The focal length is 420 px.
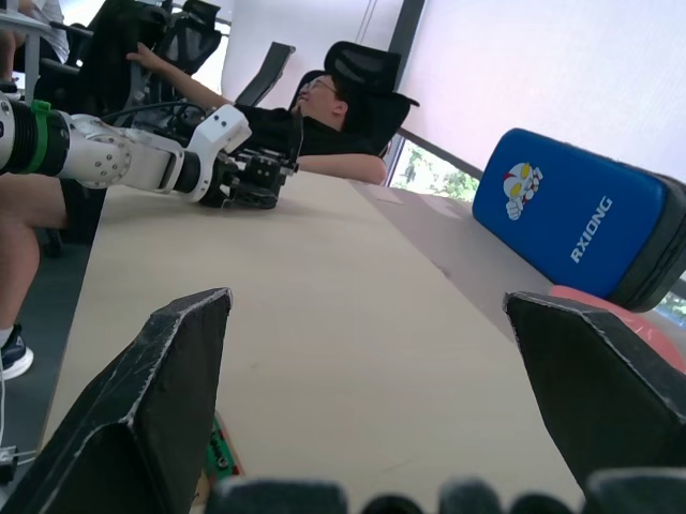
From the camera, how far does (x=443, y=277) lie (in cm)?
53.8

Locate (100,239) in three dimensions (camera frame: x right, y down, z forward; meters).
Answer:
(-0.222, -0.013, 0.382)

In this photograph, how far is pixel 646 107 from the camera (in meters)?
0.885

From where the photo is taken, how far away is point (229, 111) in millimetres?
492

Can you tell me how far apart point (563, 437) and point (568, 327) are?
0.023 metres

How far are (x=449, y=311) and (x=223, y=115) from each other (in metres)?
0.342

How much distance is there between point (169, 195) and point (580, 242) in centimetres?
56.6

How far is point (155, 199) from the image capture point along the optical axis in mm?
490

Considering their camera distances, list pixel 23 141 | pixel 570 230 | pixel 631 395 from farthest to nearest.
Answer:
pixel 570 230, pixel 23 141, pixel 631 395

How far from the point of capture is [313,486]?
4.7 cm

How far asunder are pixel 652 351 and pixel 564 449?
0.094 ft

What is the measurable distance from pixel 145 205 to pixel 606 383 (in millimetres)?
484

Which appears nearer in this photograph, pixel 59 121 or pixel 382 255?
pixel 59 121

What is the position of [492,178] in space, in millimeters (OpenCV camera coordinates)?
(283, -143, 803)

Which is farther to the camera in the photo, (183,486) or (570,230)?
(570,230)

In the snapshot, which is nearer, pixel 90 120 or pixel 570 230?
pixel 90 120

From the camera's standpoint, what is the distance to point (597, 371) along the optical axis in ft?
0.234

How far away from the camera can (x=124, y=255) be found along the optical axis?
37.1 centimetres

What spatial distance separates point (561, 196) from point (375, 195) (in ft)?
1.008

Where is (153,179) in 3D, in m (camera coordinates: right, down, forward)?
(-0.201, -0.078, 0.443)

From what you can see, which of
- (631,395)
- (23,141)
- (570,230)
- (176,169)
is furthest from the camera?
(570,230)

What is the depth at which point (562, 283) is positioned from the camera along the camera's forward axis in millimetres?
623

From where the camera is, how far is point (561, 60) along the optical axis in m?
1.059
